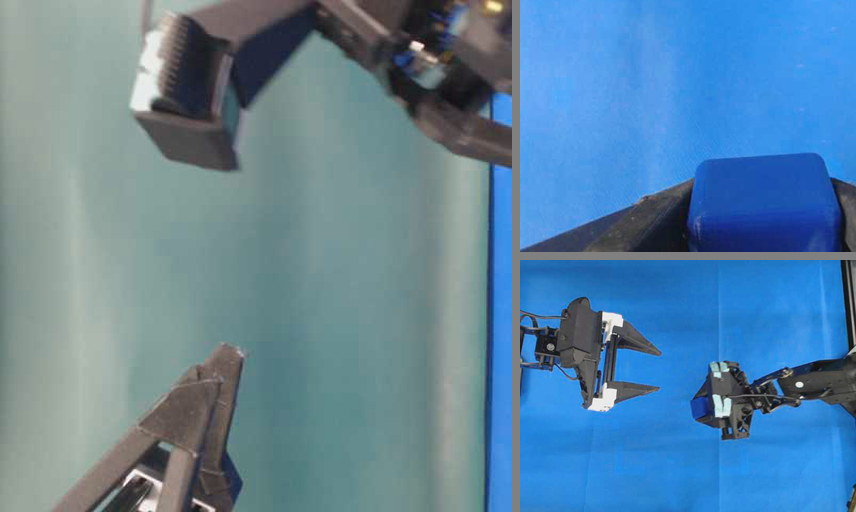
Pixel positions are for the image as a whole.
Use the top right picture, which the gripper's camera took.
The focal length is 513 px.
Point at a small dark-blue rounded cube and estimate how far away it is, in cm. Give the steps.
Location: (766, 245)
Endpoints: (690, 248), (842, 239)
Span in the image = √((842 - 690)² + (248 - 239)²) = 152 px
Real span ≈ 3.5 cm
Depth = focal length · real span / span in the image = 513 · 3.5 / 152 = 11.8 cm
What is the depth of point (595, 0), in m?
0.27
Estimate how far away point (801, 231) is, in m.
0.12
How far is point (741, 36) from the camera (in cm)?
26.0
